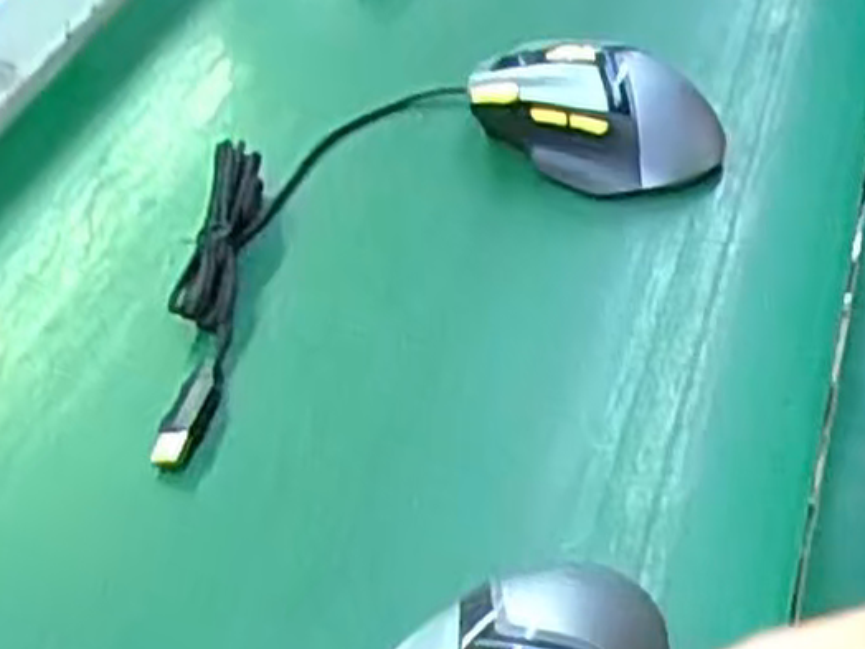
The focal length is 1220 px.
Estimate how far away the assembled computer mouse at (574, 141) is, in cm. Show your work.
Opposite edges: (153, 444), (723, 126)
True size ≈ 27.7 cm
Size in pixels = √((723 - 153)² + (444 - 126)²) = 653 px
Depth = focal length × true size / size in pixels = 1220 × 27.7 / 653 = 51.8 cm
